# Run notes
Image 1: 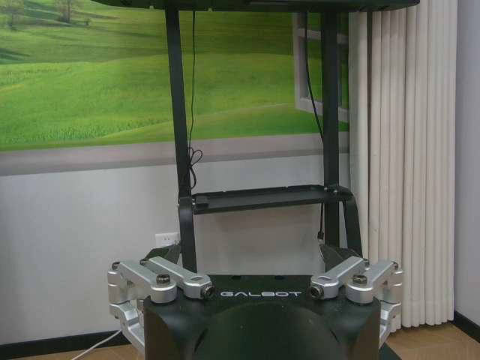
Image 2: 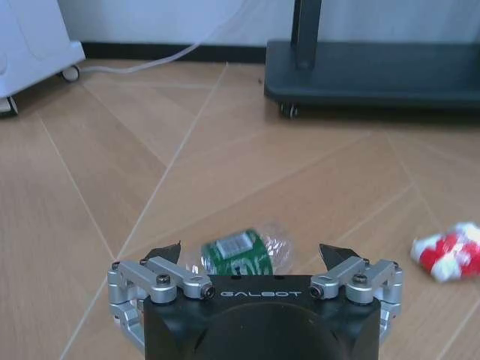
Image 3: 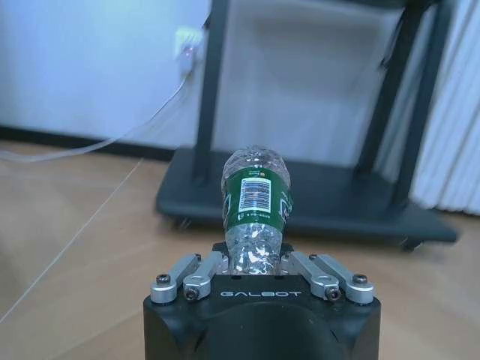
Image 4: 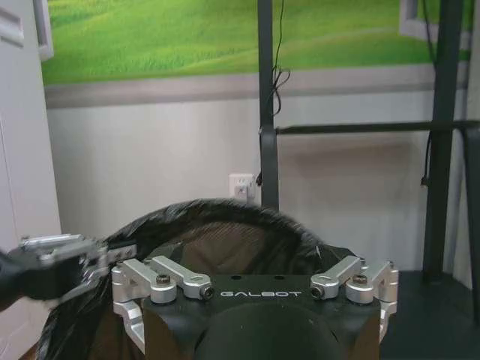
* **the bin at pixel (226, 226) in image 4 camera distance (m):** 0.30
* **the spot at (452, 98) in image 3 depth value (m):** 0.83
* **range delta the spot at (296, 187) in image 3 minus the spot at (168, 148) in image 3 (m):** -0.25
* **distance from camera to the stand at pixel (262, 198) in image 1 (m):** 0.90
